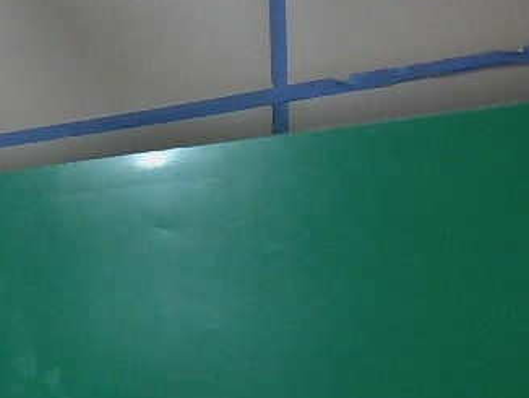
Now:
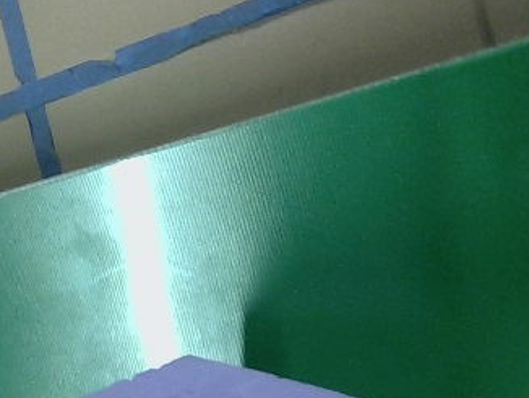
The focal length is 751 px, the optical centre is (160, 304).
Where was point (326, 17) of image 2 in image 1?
[502, 76]
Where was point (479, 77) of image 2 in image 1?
out of view
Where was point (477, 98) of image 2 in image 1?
out of view
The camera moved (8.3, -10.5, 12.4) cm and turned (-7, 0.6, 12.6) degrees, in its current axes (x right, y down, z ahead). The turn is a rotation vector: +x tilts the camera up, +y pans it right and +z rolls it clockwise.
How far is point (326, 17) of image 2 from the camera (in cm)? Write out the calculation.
Match in image 1: (502, 76)
Lens distortion: small
Without the rotation = (502, 76) rotated by (7, -0.6, -12.6) degrees = (439, -100)
Disparity in y = -100 - 17 = -117 px
Pixels from centre = -100 - 304 = -404 px
Depth = (focal length × move down - pixels from centre × move ahead) / disparity = (751 × (-10.5) - (-404) × 12.4) / (-117) = (-7885.5 - (-5009.6)) / (-117) = -2875.9 / (-117) = 24.6 cm
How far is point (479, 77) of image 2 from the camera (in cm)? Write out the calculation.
Match in image 1: out of view, so can't triangulate
Depth ≈ 16.8 cm
